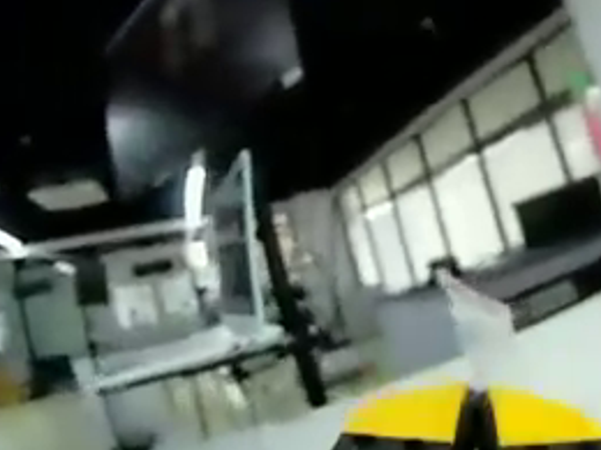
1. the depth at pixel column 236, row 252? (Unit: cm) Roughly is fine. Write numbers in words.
seventy-four centimetres
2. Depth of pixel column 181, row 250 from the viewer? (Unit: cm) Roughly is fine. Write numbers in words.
five hundred ninety-seven centimetres
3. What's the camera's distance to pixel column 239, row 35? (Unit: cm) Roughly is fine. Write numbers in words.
sixty-six centimetres
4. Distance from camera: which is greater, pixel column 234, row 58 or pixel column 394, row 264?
pixel column 394, row 264
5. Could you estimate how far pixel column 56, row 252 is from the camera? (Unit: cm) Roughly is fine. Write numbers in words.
five hundred fifty centimetres
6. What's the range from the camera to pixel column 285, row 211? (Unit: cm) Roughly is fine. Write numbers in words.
five hundred fifty centimetres
